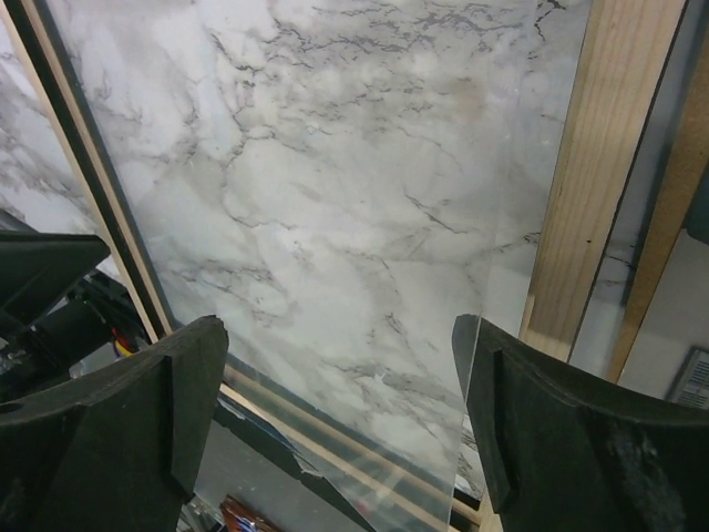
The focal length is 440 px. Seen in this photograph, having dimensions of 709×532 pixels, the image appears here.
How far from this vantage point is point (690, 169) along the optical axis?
113 mm

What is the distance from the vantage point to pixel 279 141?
0.201 m

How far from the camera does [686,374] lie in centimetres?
14.1

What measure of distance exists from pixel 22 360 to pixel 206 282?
0.254m

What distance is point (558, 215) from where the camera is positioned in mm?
135

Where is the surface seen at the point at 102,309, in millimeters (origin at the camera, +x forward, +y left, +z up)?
(492, 291, -47)

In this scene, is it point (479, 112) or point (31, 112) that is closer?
point (479, 112)

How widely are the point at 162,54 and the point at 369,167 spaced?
128mm

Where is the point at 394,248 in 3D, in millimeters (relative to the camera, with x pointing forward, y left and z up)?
(194, -17, 9)

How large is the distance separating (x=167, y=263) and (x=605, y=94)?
12.55 inches

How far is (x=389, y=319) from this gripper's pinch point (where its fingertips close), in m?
0.077

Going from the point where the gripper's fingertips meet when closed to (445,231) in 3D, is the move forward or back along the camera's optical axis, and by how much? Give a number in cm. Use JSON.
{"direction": "forward", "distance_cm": 2.4}

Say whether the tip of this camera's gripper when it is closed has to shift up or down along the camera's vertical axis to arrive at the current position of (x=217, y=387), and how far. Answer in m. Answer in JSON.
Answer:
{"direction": "down", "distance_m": 0.019}

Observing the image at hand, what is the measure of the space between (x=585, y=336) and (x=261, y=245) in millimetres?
173

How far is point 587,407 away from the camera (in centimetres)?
7.0

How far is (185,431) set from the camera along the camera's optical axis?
112 millimetres

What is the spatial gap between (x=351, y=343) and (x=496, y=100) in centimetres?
15.8

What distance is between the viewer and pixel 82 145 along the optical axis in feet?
0.991

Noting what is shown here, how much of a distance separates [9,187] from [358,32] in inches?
20.57

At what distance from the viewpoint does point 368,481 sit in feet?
1.107

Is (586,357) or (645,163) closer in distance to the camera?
(645,163)

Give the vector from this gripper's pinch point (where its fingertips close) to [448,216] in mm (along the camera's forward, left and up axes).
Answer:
(20, -41, 40)

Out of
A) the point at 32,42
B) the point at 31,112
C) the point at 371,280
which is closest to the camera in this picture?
the point at 371,280

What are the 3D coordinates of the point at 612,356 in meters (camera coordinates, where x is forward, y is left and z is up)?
(0.155, -0.092, -0.032)

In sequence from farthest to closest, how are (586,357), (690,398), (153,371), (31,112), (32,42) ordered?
1. (31,112)
2. (32,42)
3. (586,357)
4. (690,398)
5. (153,371)

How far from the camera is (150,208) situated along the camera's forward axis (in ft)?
1.025

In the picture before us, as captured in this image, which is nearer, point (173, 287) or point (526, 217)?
point (526, 217)
